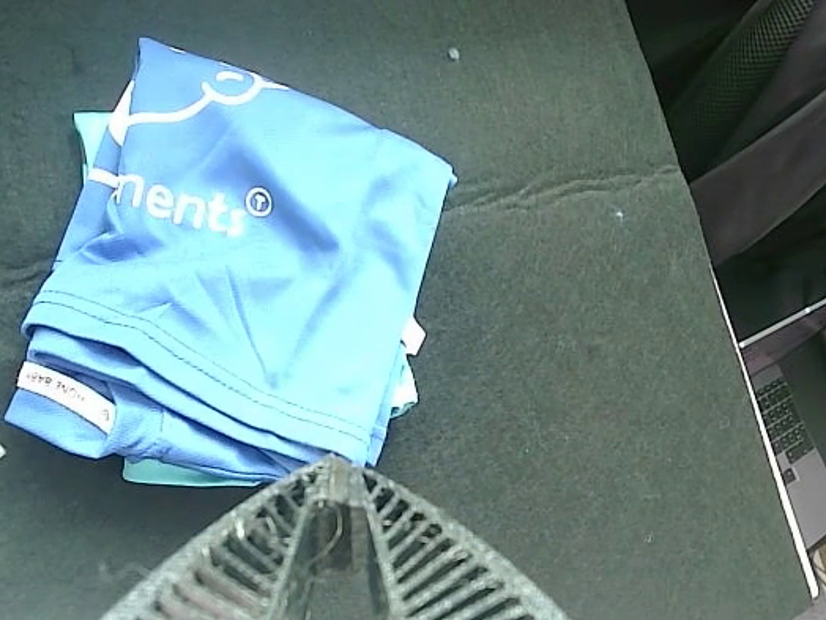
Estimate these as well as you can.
<question>Which is farther from the spot the photo was taken from, the laptop at (796, 426) or the folded blue shirt at (253, 267)?</question>
<answer>the laptop</answer>
<question>Does the folded blue shirt at (253, 267) measure less than 0.31m from side to side?</question>
<answer>yes</answer>
